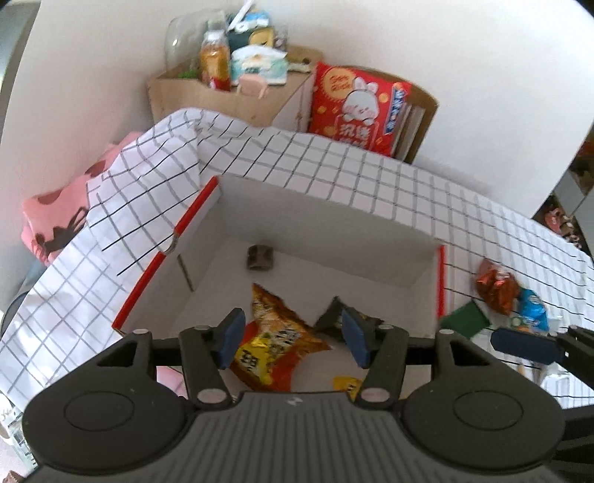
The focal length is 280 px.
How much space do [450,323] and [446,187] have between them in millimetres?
320

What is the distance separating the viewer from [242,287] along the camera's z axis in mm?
346

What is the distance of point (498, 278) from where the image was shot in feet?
1.10

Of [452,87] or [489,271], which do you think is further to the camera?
[452,87]

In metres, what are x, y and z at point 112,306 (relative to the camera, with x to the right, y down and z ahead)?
(-0.241, 0.077, 0.306)

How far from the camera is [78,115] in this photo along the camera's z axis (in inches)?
15.29

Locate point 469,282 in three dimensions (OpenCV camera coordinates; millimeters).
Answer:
(281, 55, 382)

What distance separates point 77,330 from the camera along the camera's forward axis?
10.54 inches

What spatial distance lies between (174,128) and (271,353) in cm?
45.9

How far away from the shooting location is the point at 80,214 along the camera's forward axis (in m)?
0.39

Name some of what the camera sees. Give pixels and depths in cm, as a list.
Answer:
- orange-yellow chip bag (275, 346): 24.3 cm
- small brown snack (260, 257): 35.0 cm
- pink cloth (56, 219): 35.9 cm

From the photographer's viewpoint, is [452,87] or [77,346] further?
[452,87]

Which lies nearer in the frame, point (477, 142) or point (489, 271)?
point (489, 271)

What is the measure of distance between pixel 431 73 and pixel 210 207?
1.02m

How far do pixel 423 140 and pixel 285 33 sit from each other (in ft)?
2.38

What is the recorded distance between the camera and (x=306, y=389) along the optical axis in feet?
0.91

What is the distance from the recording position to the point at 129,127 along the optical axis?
55.6 cm

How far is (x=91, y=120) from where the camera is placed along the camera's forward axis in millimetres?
431
